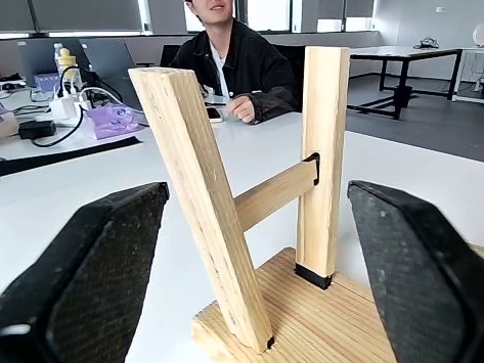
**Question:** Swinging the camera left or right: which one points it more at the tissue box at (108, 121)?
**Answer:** left

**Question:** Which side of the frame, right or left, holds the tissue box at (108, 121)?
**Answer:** left

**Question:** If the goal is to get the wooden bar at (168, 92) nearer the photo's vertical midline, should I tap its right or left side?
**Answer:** left

